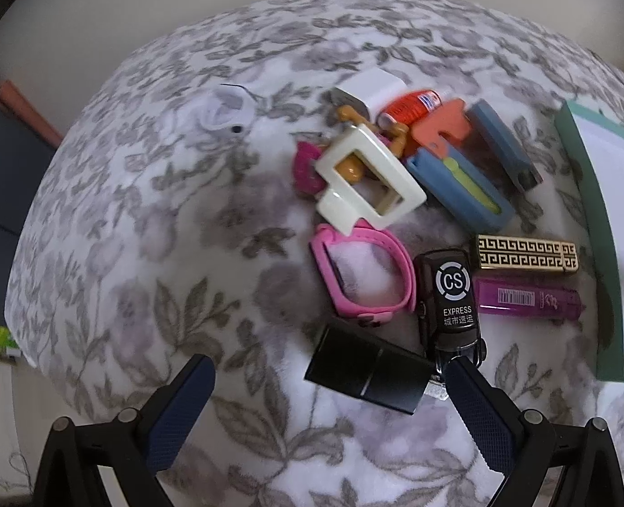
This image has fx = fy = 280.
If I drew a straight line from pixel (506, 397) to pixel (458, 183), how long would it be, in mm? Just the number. 118
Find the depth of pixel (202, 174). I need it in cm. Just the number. 20.9
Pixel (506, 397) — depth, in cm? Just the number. 6.4
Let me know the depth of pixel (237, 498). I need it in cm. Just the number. 12.0
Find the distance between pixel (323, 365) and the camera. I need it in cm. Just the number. 10.5
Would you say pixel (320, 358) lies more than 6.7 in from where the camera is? no
